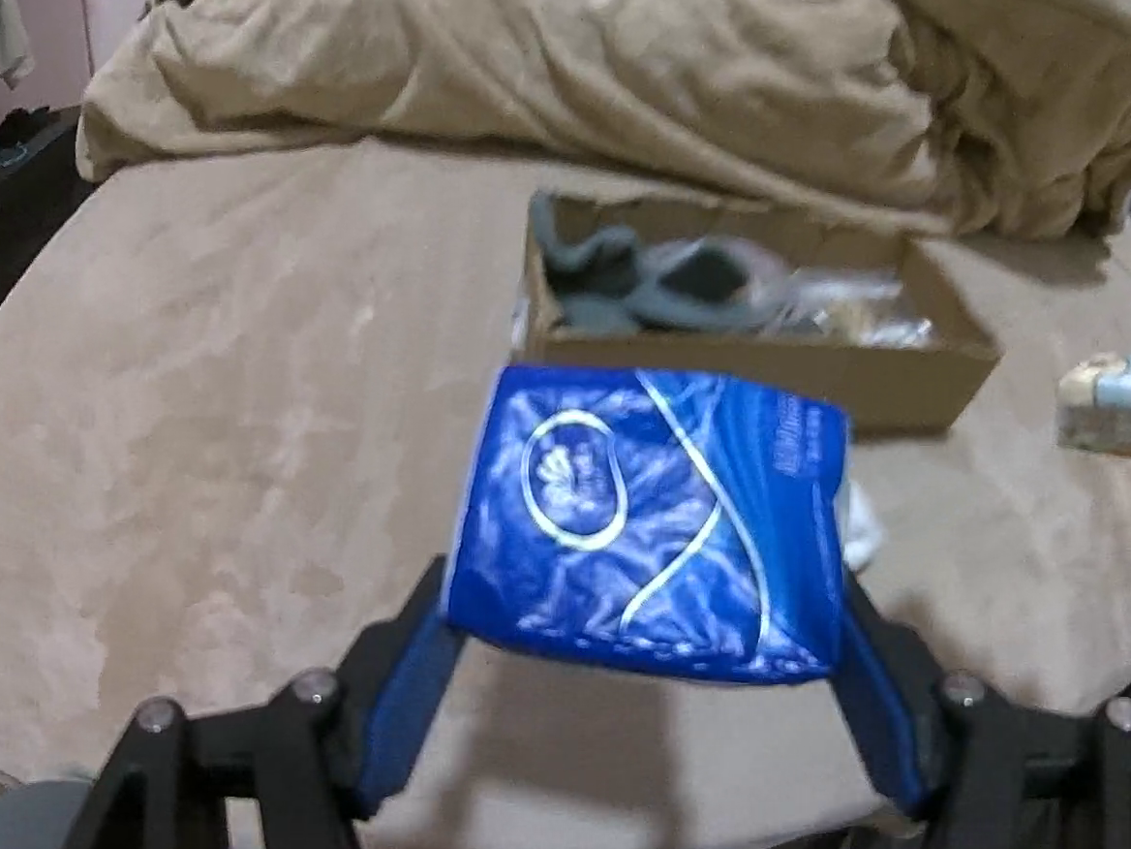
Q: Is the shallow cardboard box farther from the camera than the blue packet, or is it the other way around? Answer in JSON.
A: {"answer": "shallow cardboard box"}
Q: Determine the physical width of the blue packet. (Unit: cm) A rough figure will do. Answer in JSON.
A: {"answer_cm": 7}
